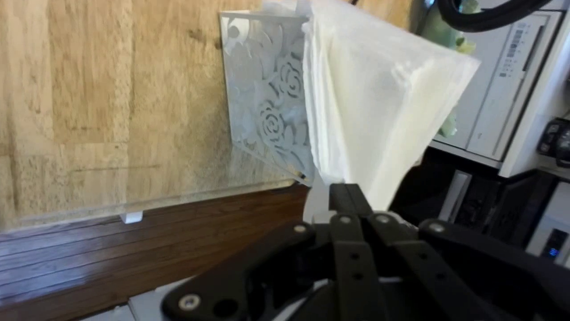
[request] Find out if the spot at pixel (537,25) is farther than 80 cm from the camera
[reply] Yes.
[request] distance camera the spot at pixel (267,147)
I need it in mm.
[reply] Around 358 mm.
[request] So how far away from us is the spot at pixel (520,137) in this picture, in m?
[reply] Around 1.411 m.
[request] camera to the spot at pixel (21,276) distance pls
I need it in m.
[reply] Around 1.134 m.
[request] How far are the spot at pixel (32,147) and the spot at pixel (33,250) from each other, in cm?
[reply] Around 110.8 cm.
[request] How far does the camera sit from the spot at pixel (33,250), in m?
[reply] Around 1.126 m.
